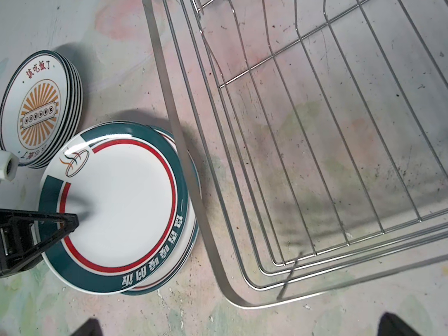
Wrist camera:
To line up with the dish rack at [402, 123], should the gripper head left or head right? Right
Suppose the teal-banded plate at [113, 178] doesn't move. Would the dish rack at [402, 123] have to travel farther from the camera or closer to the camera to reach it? Farther
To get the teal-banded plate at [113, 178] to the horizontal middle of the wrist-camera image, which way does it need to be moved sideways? Right
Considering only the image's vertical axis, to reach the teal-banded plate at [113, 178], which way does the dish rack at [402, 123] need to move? Down
